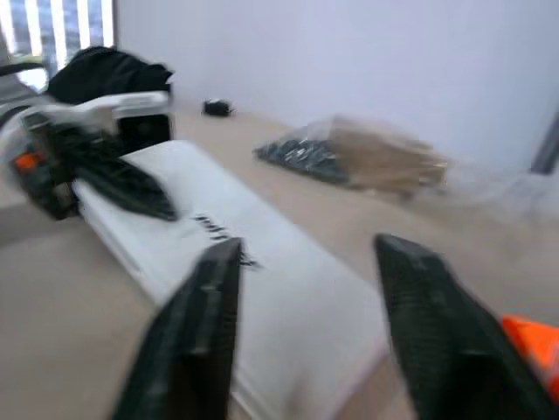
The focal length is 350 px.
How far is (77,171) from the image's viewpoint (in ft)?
0.67

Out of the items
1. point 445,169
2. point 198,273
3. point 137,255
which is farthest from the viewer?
point 445,169

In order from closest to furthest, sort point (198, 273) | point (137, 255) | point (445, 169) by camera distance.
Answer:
point (198, 273) → point (137, 255) → point (445, 169)

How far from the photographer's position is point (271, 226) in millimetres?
214

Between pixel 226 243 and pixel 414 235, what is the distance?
291 mm

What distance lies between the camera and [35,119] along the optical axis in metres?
0.21

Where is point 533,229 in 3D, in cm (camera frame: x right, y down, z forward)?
(29.7, 2.3, 39.1)

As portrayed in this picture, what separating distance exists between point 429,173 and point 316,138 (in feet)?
0.50

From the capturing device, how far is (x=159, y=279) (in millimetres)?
174

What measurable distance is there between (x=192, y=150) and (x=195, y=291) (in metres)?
0.19

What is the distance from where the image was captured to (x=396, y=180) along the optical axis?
0.44m

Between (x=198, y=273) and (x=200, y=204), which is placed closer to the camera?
(x=198, y=273)

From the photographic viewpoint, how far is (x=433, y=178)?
1.384 ft

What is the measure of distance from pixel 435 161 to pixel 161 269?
14.11 inches

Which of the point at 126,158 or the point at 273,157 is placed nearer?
the point at 126,158

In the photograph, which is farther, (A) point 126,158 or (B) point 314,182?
(B) point 314,182

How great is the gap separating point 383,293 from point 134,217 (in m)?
0.15

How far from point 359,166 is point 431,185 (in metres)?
0.09

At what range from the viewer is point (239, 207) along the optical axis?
219 mm

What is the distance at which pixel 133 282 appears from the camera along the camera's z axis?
22.6 centimetres

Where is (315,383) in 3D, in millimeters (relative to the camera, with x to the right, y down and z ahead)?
(17, 72, 142)

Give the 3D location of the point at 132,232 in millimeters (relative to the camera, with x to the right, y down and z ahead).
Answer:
(-79, 12, 191)

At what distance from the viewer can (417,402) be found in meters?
0.07
